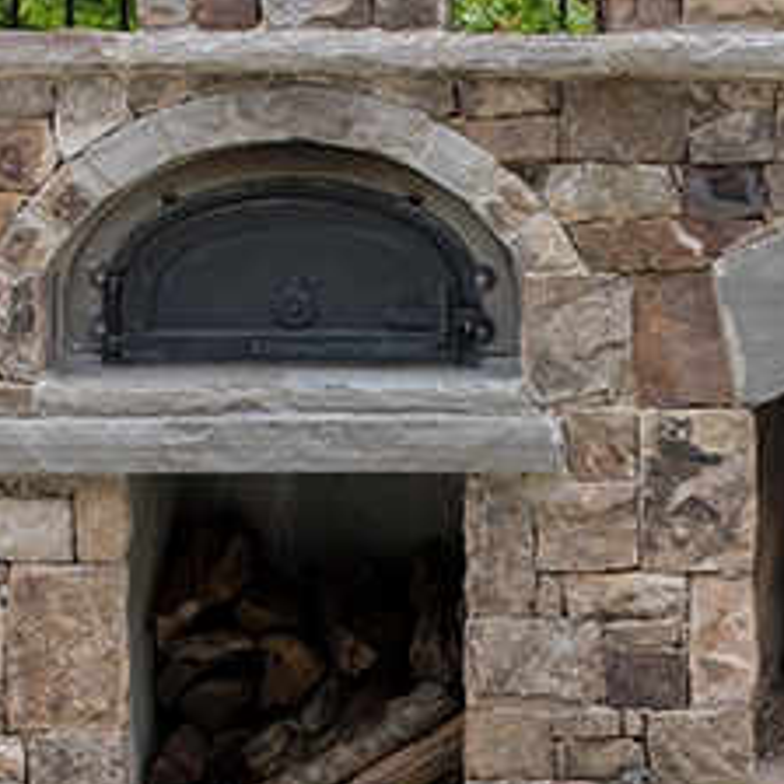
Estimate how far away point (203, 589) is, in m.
6.178
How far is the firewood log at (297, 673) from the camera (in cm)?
617.6
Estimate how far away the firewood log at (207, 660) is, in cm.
608.6
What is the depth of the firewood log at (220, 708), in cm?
610.5
